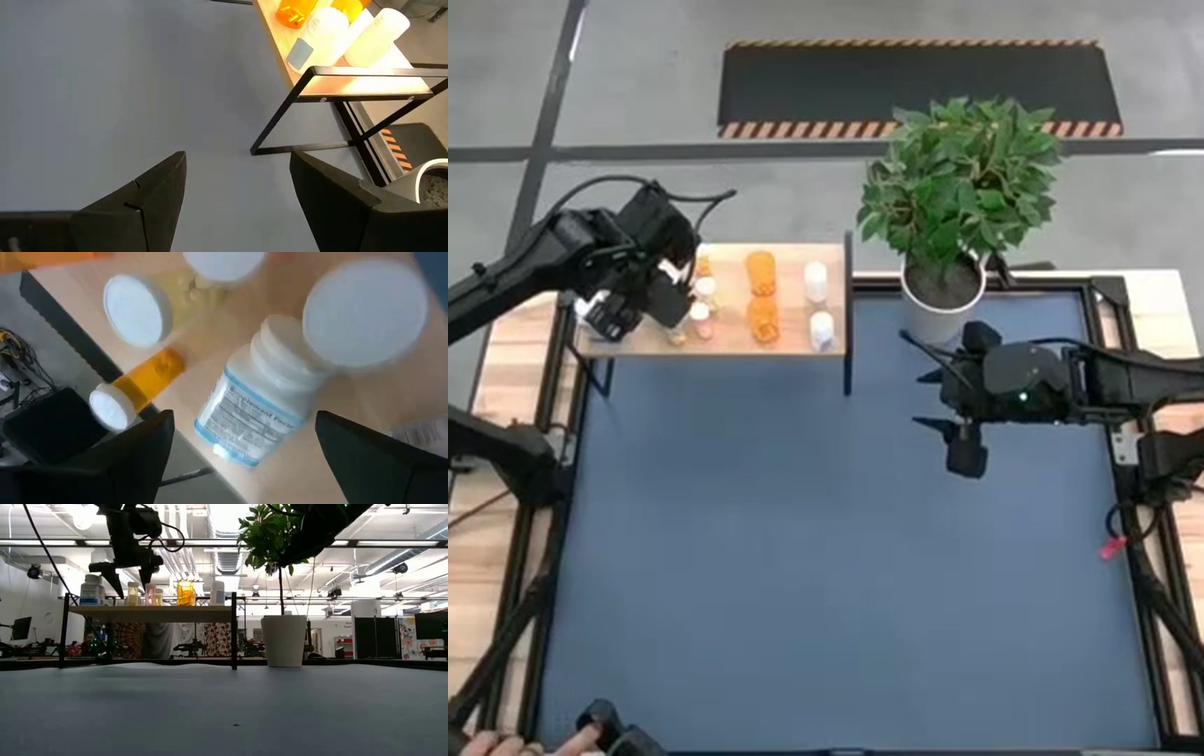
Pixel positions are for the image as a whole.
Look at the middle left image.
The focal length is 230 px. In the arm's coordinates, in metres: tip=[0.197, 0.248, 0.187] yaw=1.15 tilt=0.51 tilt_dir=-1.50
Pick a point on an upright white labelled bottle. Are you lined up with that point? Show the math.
Upright white labelled bottle: at (259, 413)
Going straight down, the gripper lands at: (246, 419)
Error right in the picture ≈ 0.006 m
Error up in the picture ≈ 0.010 m
Picture right, in the arm's axes = (cos(yaw), sin(yaw)) = (cos(1.15), sin(1.15)) = (0.408, 0.913)
Picture up, in the arm's axes = (-sin(yaw), cos(yaw)) = (-0.913, 0.408)
Move = error right × picture right + error up × picture up = 0.006 × (0.408, 0.913) + 0.010 × (-0.913, 0.408) = (-0.007, 0.010) m
New position = tip + move = (0.197, 0.248) + (-0.007, 0.010) = (0.190, 0.258) m
Length of the move = √((-0.007)² + 0.010²) = 0.012 m
Lined up (within 0.02 m)? 0.012 < 0.02, so yes
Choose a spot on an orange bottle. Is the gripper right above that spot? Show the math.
Orange bottle: at (140, 389)
Going straight down, the gripper lands at: (246, 419)
Error right in the picture ≈ -0.067 m
Error up in the picture ≈ -0.002 m
Picture right, in the arm's axes = (cos(yaw), sin(yaw)) = (cos(1.15), sin(1.15)) = (0.408, 0.913)
Picture up, in the arm's axes = (-sin(yaw), cos(yaw)) = (-0.913, 0.408)
Move = error right × picture right + error up × picture up = -0.067 × (0.408, 0.913) + (-0.002) × (-0.913, 0.408) = (-0.026, -0.062) m
New position = tip + move = (0.197, 0.248) + (-0.026, -0.062) = (0.171, 0.186) m
Length of the move = √((-0.026)² + (-0.062)²) = 0.067 m
Lined up (within 0.02 m)? 0.067 ≥ 0.02, so no
